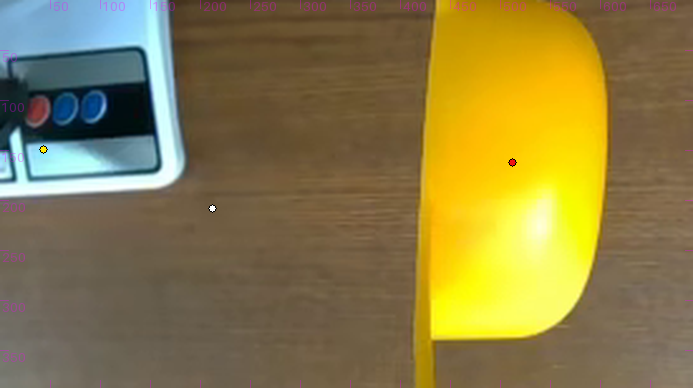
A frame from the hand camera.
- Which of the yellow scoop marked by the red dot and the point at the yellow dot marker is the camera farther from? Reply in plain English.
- Seen from the camera, of the yellow scoop marked by the red dot and the point at the yellow dot marker the further one is the point at the yellow dot marker.
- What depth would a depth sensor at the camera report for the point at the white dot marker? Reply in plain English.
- From the viewpoint of this photo, the point at the white dot marker is 39.0 cm away.
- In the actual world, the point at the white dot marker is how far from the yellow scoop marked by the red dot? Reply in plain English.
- Measured in 3D, the distance from the point at the white dot marker to the yellow scoop marked by the red dot is 28.2 cm.
